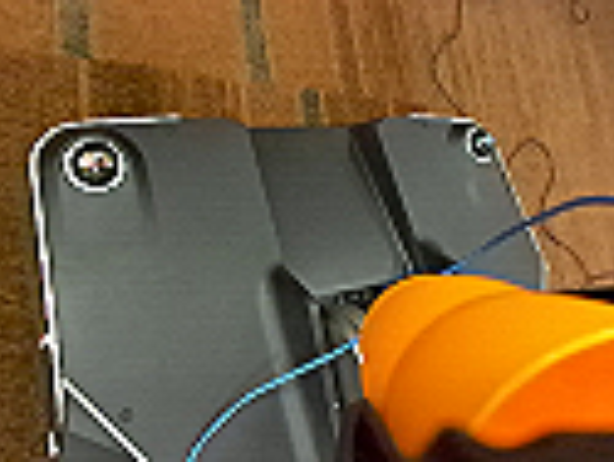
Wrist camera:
> Along the viewing direction, how far away is the surface at <41, 184>?
Options: 5.1 in | 16.3 in | 9.1 in
16.3 in
> If I drew a straight line from the surface at <483, 81> to the orange bowl at <508, 356>, how long would it be?
Options: 48.0 in | 130.4 in | 29.1 in | 79.1 in
48.0 in
> Find the depth of the orange bowl at <508, 356>.
Options: 33.9 in | 18.5 in | 5.5 in | 10.1 in
5.5 in
> how far apart the surface at <189, 415> and the surface at <12, 400>
Options: 51.4 in | 26.6 in | 13.7 in | 99.3 in
13.7 in
> What depth does the camera see the surface at <483, 81> at?
Options: 67.8 in | 47.2 in | 32.8 in
47.2 in
> Say the depth of the surface at <488, 203>.
Options: 17.1 in | 11.0 in | 26.6 in | 41.3 in
26.6 in
> How far away from the viewer does the surface at <139, 179> sit?
Options: 17.8 in | 37.3 in | 78.3 in | 8.5 in
17.8 in
> What's the z-distance of the surface at <356, 434> from the camera?
Options: 10.7 in | 4.9 in
4.9 in
